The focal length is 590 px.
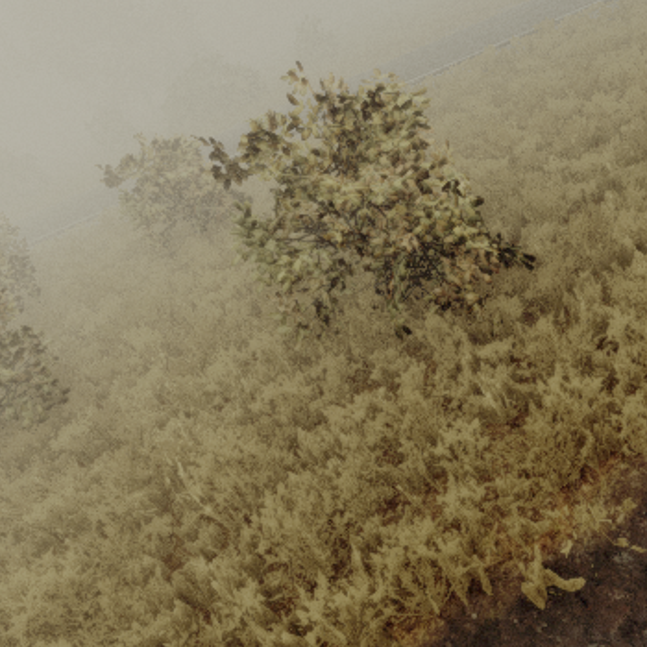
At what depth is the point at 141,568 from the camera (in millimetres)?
5436

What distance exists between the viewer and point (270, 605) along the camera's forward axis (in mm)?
4743

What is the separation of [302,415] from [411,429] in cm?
141

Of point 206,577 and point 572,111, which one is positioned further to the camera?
point 572,111

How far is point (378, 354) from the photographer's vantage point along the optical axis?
621cm

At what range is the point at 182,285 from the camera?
1072 centimetres

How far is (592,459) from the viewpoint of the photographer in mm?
4132

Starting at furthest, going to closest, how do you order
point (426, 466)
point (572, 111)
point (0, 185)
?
point (0, 185) → point (572, 111) → point (426, 466)

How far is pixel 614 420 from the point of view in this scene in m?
4.05

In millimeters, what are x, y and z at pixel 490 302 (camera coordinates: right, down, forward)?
(1682, -224, 5725)

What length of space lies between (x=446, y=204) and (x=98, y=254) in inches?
484

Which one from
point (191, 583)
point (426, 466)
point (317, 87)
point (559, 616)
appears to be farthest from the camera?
point (317, 87)

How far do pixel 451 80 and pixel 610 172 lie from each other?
923cm

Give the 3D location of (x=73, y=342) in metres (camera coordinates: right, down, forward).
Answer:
(-4.13, 0.25, 10.72)

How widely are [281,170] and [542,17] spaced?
1718 cm

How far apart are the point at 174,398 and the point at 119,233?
34.1 feet

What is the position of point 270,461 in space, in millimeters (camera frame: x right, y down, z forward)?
(-431, 1206, 5593)

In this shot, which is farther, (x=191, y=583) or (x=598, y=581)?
(x=191, y=583)

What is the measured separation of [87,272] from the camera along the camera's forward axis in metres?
13.8

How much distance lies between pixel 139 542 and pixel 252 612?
1459mm

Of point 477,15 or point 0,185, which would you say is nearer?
point 477,15

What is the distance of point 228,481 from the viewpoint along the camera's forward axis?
5.41 meters

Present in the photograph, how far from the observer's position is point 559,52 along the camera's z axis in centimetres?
1325
